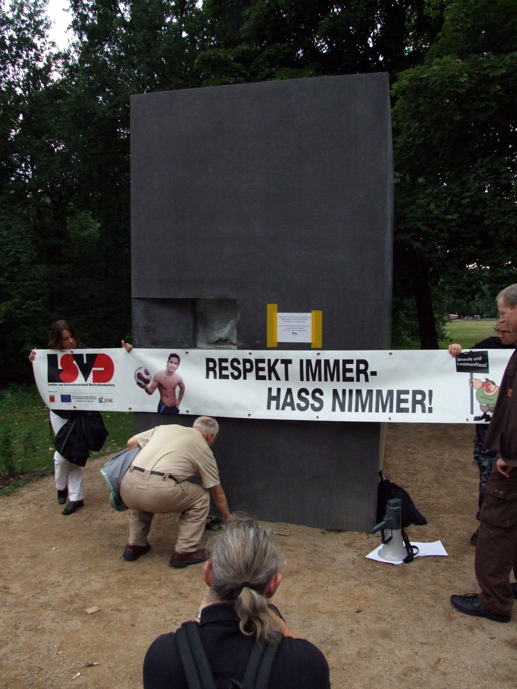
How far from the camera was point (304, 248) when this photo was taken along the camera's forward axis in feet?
17.3

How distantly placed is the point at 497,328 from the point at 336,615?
236cm

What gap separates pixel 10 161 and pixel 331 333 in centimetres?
1631

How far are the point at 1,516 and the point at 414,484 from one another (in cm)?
480

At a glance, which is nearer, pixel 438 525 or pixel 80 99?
pixel 438 525

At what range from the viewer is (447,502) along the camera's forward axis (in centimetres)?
629

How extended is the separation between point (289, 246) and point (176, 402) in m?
1.90

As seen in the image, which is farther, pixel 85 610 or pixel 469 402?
pixel 469 402

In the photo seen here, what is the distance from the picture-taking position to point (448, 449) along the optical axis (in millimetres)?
8758

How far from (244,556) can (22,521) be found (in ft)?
15.2

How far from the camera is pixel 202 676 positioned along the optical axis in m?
1.61

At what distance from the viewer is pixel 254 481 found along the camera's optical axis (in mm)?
5523

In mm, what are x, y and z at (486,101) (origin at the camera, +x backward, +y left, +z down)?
(-9883, -4017, -4285)

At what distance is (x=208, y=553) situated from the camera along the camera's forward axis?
475 centimetres

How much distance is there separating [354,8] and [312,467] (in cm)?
1280

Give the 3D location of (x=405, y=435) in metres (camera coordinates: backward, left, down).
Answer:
(-9.77, -2.57, 1.59)

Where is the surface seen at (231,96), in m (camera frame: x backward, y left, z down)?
(-5.36, 0.26, -2.38)

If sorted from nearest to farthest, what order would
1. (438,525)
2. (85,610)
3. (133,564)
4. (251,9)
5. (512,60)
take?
(85,610), (133,564), (438,525), (512,60), (251,9)

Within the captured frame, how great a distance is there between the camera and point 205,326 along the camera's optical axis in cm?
582

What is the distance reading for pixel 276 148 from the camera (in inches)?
208

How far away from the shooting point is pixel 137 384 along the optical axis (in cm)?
568

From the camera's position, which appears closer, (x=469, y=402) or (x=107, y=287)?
(x=469, y=402)

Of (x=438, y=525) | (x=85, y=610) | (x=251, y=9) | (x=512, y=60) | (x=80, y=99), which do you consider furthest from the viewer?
(x=80, y=99)
